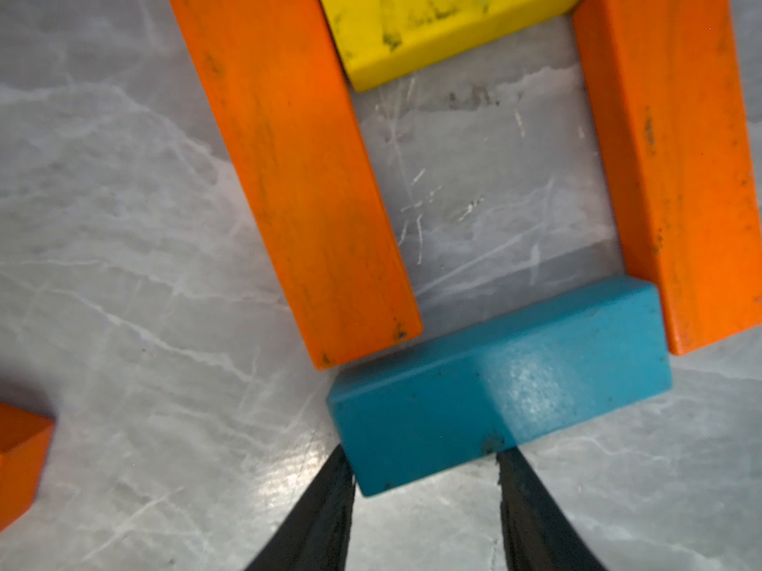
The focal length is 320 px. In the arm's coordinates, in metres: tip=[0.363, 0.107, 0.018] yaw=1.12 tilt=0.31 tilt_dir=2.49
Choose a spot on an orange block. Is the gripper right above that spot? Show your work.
Orange block: pixel (657, 50)
Where the gripper would land: (429, 461)
Error right in the picture ≈ 0.053 m
Error up in the picture ≈ 0.104 m
Picture right, in the arm's axes = (cos(yaw), sin(yaw)) = (cos(1.12), sin(1.12)) = (0.436, 0.900)
Picture up, in the arm's axes = (-sin(yaw), cos(yaw)) = (-0.900, 0.436)
Move = error right × picture right + error up × picture up = 0.053 × (0.436, 0.900) + 0.104 × (-0.900, 0.436) = (-0.070, 0.093) m
Target = tip + move = (0.363, 0.107) + (-0.070, 0.093) = (0.293, 0.200) m
Length of the move = √((-0.070)² + 0.093²) = 0.116 m
Lined up (within 0.02 m)? 0.116 ≥ 0.02, so no
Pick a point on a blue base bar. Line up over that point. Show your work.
Blue base bar: pixel (451, 401)
Where the gripper would land: (429, 461)
Error right in the picture ≈ 0.005 m
Error up in the picture ≈ 0.022 m
Picture right, in the arm's axes = (cos(yaw), sin(yaw)) = (cos(1.12), sin(1.12)) = (0.436, 0.900)
Picture up, in the arm's axes = (-sin(yaw), cos(yaw)) = (-0.900, 0.436)
Move = error right × picture right + error up × picture up = 0.005 × (0.436, 0.900) + 0.022 × (-0.900, 0.436) = (-0.018, 0.014) m
Target = tip + move = (0.363, 0.107) + (-0.018, 0.014) = (0.345, 0.121) m
Length of the move = √((-0.018)² + 0.014²) = 0.023 m
Lined up to begin with (within 0.02 m)? 0.023 ≥ 0.02, so no
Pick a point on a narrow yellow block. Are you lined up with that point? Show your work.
Narrow yellow block: pixel (394, 36)
Where the gripper would land: (429, 461)
Error right in the picture ≈ -0.009 m
Error up in the picture ≈ 0.103 m
Picture right, in the arm's axes = (cos(yaw), sin(yaw)) = (cos(1.12), sin(1.12)) = (0.436, 0.900)
Picture up, in the arm's axes = (-sin(yaw), cos(yaw)) = (-0.900, 0.436)
Move = error right × picture right + error up × picture up = -0.009 × (0.436, 0.900) + 0.103 × (-0.900, 0.436) = (-0.097, 0.037) m
Target = tip + move = (0.363, 0.107) + (-0.097, 0.037) = (0.266, 0.144) m
Length of the move = √((-0.097)² + 0.037²) = 0.104 m
Lined up (within 0.02 m)? 0.104 ≥ 0.02, so no
